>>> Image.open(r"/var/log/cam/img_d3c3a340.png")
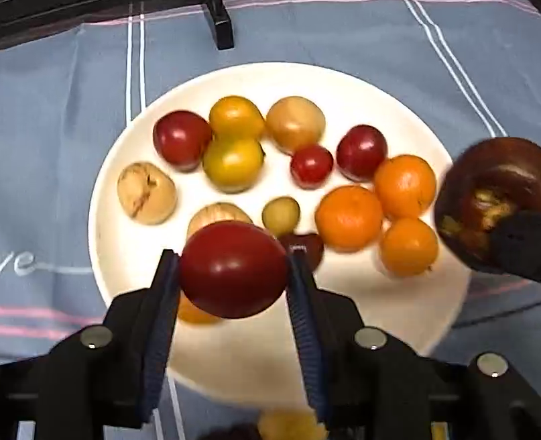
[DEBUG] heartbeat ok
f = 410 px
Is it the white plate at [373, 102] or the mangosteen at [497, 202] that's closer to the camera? mangosteen
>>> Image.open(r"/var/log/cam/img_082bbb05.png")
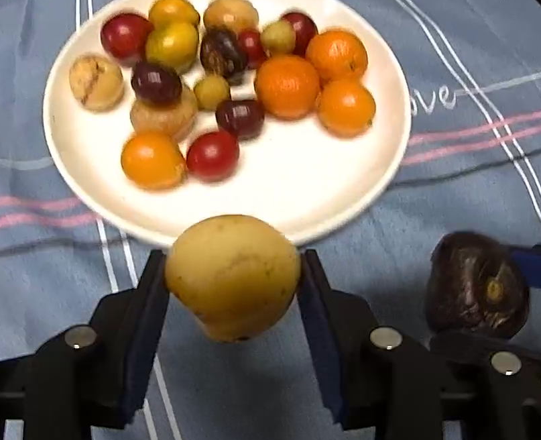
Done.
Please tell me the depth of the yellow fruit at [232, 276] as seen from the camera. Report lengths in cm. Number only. 10.4
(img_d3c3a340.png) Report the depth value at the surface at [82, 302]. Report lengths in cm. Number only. 25.3
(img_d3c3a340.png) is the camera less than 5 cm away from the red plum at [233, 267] No.
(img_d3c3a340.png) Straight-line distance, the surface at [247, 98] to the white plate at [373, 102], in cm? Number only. 10.1
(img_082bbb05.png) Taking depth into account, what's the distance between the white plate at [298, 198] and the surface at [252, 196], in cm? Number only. 2.9
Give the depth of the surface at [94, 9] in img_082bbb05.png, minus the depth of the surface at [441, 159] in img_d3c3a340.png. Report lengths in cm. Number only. 4.4
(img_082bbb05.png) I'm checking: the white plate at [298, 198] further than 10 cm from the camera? Yes.
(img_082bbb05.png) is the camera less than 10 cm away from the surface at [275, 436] No.
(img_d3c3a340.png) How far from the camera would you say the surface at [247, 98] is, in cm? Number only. 31.7
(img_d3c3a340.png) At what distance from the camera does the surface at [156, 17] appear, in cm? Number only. 39.1
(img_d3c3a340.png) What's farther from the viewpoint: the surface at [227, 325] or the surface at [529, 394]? surface at [227, 325]
